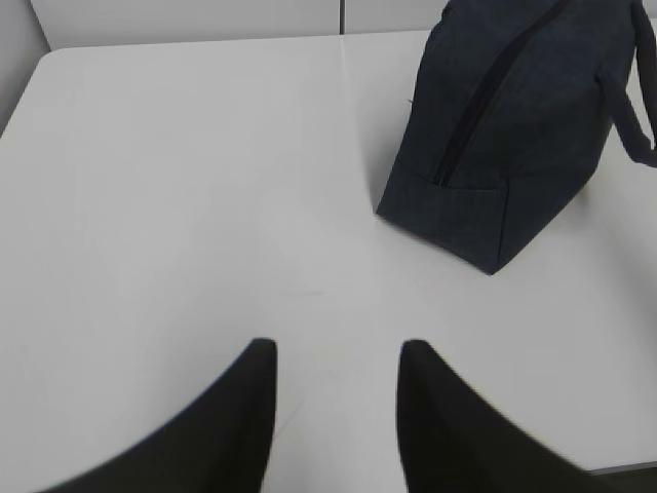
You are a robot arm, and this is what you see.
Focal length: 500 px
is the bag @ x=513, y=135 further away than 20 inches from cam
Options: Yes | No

No

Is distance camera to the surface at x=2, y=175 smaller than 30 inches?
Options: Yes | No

Yes

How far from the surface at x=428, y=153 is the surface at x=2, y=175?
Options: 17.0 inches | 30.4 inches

17.0 inches

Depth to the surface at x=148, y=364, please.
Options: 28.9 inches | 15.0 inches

15.0 inches

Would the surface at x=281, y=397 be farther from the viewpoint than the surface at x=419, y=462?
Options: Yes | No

Yes

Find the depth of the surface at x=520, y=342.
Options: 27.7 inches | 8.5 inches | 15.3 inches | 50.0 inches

15.3 inches

